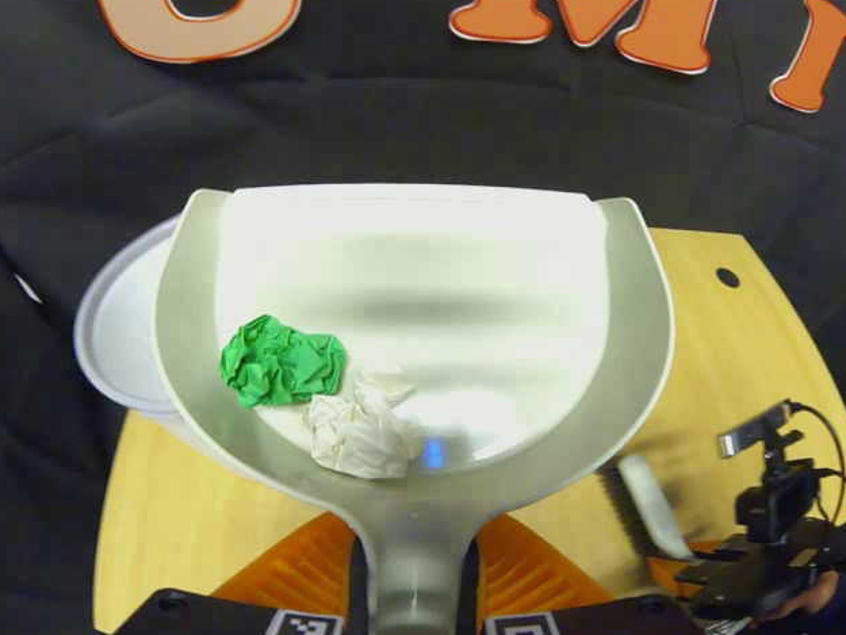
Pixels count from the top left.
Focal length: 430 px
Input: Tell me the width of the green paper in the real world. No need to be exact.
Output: 5 centimetres
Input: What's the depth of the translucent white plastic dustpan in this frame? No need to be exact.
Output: 17 centimetres
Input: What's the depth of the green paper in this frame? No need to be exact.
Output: 16 centimetres
